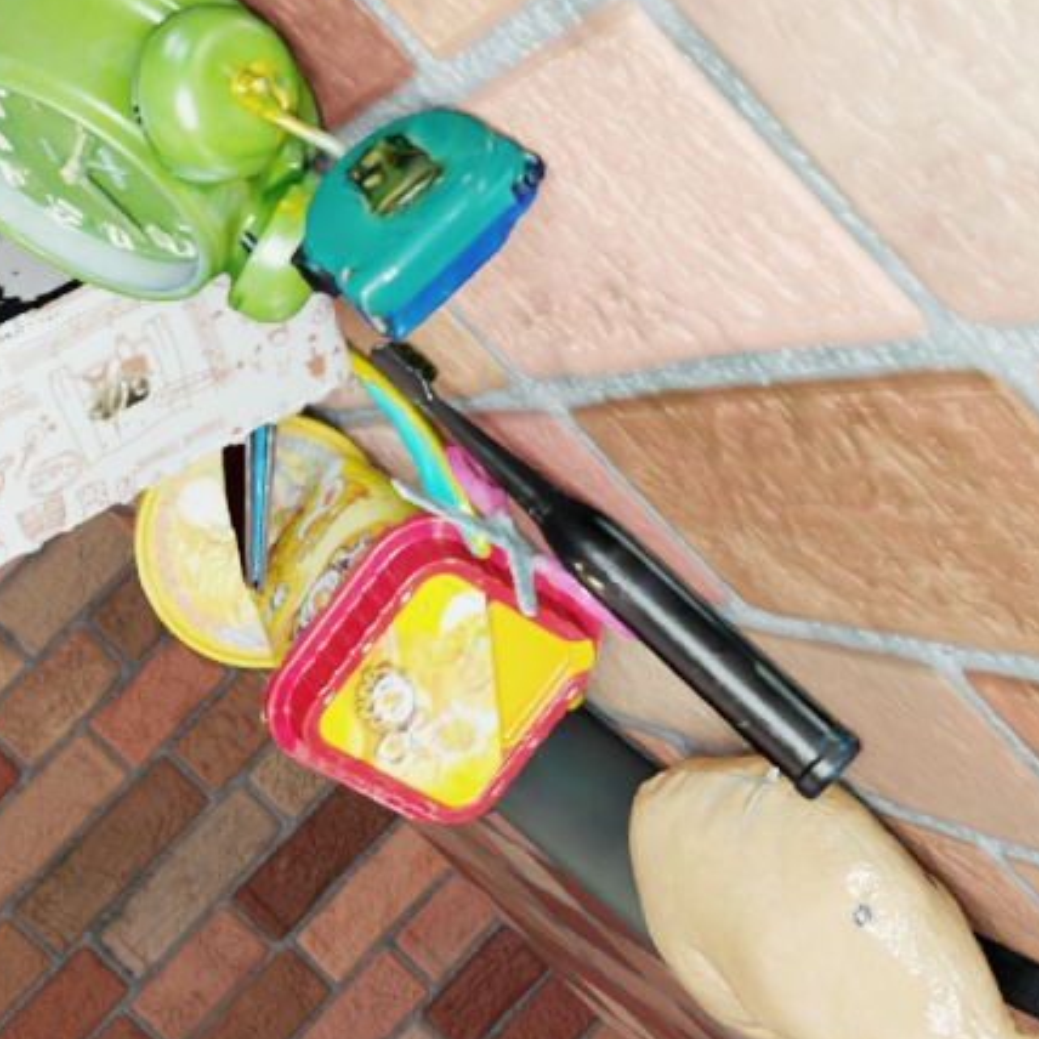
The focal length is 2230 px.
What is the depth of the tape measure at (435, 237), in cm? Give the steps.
Opposite edges: (479, 118), (346, 301)
True size across the view ~ 5.5 cm
Size in pixels = sqrt((479 - 346)**2 + (301 - 118)**2) = 226 px
Distance from the camera = focal length * true size / size in pixels = 2230 * 5.5 / 226 = 54.3 cm
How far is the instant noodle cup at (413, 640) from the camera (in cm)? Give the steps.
Opposite edges: (507, 568), (346, 787)
True size across the view ~ 11.2 cm
Size in pixels = sqrt((507 - 346)**2 + (787 - 568)**2) = 272 px
Distance from the camera = focal length * true size / size in pixels = 2230 * 11.2 / 272 = 91.8 cm
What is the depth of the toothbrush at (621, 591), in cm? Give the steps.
Opposite edges: (378, 349), (838, 775)
True size across the view ~ 21.2 cm
Size in pixels = sqrt((838 - 378)**2 + (775 - 349)**2) = 627 px
Distance from the camera = focal length * true size / size in pixels = 2230 * 21.2 / 627 = 75.4 cm
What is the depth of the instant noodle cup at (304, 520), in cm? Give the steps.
Opposite edges: (339, 431), (168, 629)
True size across the view ~ 12.5 cm
Size in pixels = sqrt((339 - 168)**2 + (629 - 431)**2) = 262 px
Distance from the camera = focal length * true size / size in pixels = 2230 * 12.5 / 262 = 106.4 cm
